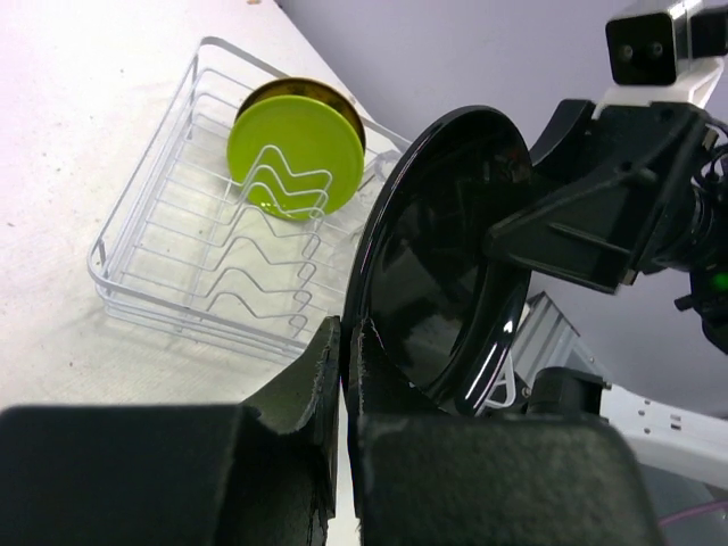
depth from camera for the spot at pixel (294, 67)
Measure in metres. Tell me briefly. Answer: Around 0.692 meters.
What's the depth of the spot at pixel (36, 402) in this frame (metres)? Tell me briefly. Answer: Roughly 0.339 meters from the viewpoint.
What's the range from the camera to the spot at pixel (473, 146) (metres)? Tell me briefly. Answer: Around 0.183 meters.
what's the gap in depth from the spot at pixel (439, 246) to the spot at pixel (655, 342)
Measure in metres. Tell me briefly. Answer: Something like 0.492 meters.
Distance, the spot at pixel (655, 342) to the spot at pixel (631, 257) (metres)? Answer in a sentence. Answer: My estimate is 0.564 meters.
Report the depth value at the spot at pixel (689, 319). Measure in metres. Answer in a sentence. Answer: I'd estimate 0.646 meters.
